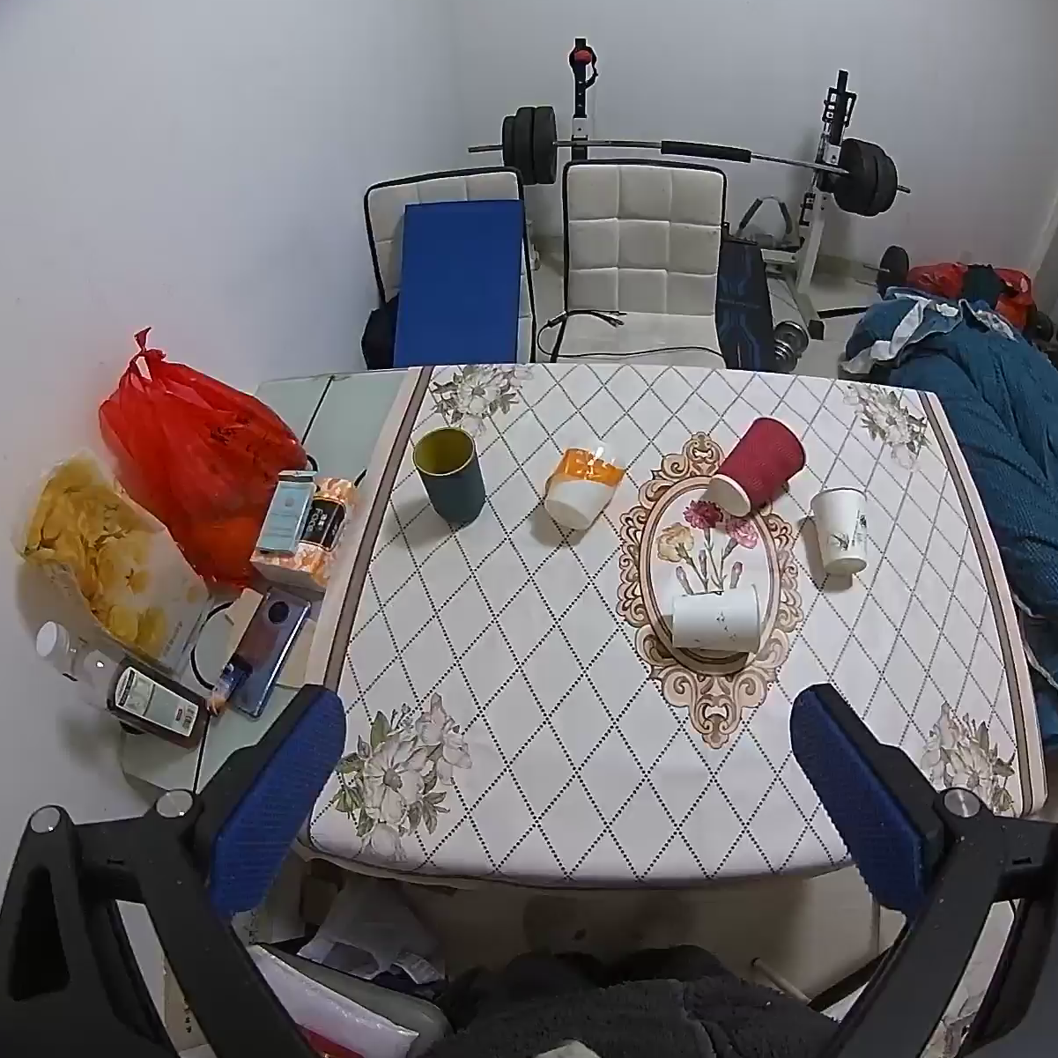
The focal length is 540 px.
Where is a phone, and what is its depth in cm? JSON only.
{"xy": [269, 654], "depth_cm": 54.9}
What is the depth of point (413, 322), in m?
1.158
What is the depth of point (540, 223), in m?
2.035
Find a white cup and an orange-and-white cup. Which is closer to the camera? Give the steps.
White cup: at (715, 620), depth ≈ 50.4 cm
Orange-and-white cup: at (583, 488), depth ≈ 59.3 cm
Compare the depths: 50.4 < 59.3
Closer to the camera: white cup
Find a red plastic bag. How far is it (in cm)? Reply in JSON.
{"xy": [198, 451], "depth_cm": 52.8}
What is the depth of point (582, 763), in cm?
48.9
